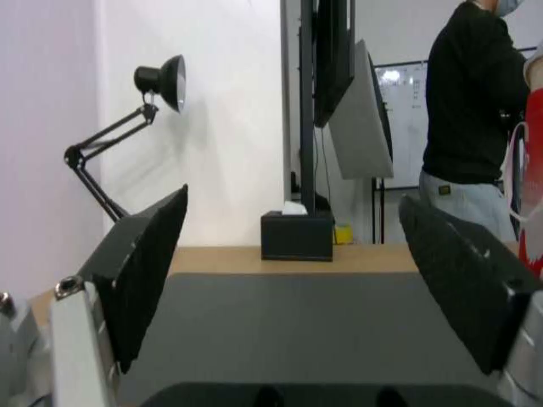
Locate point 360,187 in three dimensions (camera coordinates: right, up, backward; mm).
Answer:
(987, 139, -3015)

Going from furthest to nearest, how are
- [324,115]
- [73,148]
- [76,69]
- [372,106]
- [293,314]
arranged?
1. [372,106]
2. [324,115]
3. [76,69]
4. [73,148]
5. [293,314]

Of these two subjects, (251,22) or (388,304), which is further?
(251,22)

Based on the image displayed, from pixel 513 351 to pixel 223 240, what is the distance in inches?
36.61

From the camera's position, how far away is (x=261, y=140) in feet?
3.095

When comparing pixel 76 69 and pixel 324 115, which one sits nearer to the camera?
pixel 76 69

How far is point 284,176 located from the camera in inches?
37.84

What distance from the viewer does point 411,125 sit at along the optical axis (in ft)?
8.606

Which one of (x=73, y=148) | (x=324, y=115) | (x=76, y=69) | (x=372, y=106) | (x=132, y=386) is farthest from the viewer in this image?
(x=372, y=106)

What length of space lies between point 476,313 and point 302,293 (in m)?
0.482

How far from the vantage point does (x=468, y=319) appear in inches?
3.53

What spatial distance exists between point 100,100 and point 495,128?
1.593 meters

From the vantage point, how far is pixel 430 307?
0.487 m

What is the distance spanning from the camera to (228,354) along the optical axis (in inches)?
15.17

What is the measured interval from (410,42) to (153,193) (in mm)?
2754

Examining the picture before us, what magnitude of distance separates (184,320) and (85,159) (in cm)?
56.6

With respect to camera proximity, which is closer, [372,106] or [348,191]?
[372,106]

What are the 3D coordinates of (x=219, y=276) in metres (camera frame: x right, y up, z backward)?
(-0.121, -0.130, -0.661)

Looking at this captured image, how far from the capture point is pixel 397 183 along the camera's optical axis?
2702 millimetres

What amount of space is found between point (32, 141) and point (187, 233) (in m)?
0.486

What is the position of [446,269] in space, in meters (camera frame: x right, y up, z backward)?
(0.064, -0.018, -0.099)

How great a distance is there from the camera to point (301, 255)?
0.757 meters

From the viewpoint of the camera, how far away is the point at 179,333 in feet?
1.440
